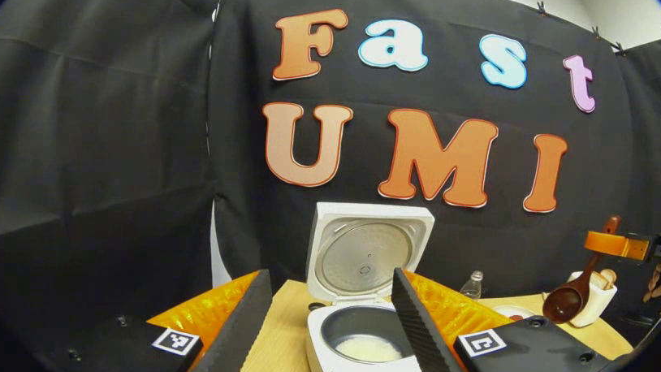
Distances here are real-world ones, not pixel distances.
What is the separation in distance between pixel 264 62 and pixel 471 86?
0.73 metres

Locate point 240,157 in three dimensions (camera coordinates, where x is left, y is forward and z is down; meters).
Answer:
(0.338, 0.931, -0.116)

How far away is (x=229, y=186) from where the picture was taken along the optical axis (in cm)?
95.2

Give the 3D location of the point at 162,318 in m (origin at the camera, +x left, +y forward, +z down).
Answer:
(0.074, 0.083, 0.069)

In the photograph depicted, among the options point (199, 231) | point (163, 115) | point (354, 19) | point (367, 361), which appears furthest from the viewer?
point (199, 231)

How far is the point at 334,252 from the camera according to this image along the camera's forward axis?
0.46m

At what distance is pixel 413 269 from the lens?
509 millimetres

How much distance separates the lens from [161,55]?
0.59m

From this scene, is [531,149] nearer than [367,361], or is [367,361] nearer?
[367,361]

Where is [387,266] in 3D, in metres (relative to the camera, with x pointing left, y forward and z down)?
(-0.115, 0.497, 0.186)

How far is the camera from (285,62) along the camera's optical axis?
0.81m

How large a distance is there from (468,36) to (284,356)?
3.917 feet

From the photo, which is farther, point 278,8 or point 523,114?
point 278,8

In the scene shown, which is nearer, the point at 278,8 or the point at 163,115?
the point at 163,115

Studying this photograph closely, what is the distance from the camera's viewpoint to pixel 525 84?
644mm

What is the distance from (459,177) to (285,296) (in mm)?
691

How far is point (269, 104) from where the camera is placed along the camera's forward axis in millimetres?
851

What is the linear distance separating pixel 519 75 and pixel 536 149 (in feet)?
0.97

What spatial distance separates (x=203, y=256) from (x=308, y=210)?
1.584ft

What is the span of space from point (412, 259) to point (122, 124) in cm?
79.4

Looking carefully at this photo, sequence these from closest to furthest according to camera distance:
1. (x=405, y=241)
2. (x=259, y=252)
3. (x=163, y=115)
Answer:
(x=405, y=241) → (x=163, y=115) → (x=259, y=252)

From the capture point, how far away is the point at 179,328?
0.259 feet

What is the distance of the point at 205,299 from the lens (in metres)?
0.11
